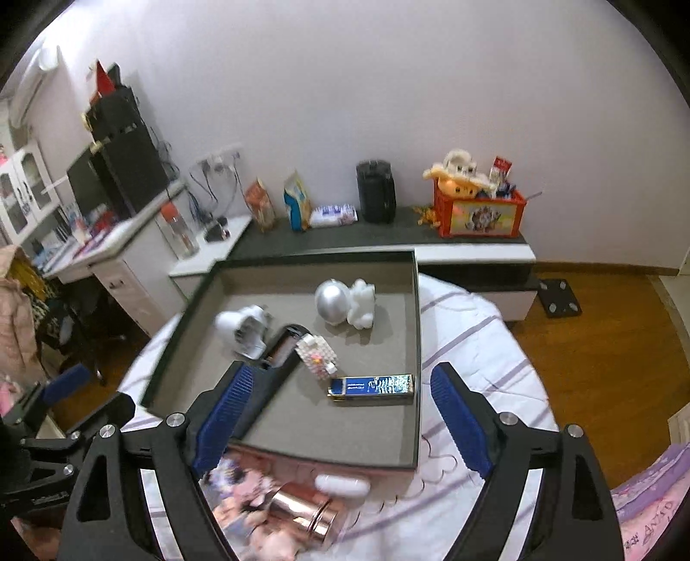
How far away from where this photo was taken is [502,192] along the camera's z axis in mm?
788

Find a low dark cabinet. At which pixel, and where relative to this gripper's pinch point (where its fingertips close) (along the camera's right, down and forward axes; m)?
(387,240), offset (0.169, -0.236, 0.797)

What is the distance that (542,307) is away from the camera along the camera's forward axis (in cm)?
103.8

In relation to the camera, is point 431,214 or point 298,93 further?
point 431,214

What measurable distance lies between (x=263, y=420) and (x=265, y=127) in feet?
3.437

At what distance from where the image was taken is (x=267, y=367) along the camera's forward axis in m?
0.273

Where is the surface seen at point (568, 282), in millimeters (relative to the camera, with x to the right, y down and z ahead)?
(1285, -75, 1089)

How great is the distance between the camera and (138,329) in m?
1.435

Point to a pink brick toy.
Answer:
(317,356)

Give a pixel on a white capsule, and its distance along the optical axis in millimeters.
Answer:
[343,486], 161 millimeters

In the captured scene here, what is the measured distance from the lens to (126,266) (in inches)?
30.07

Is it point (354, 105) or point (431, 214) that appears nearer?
point (354, 105)

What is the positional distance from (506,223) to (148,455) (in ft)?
3.438

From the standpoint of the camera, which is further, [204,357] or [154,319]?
[154,319]

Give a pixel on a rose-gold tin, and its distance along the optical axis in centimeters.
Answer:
(304,512), 14.9 centimeters

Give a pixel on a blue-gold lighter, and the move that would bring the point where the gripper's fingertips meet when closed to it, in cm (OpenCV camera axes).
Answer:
(372, 385), offset (2.9, 4.6, 10.6)

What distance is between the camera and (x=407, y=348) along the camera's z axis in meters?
0.271

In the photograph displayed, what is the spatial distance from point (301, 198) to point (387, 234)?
37.6cm

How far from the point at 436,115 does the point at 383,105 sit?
201 mm

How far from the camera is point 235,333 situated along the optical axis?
26.8 centimetres

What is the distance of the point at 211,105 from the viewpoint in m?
0.796

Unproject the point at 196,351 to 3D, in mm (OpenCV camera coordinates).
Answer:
(-189, 72, 309)

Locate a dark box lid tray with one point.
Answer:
(415, 345)
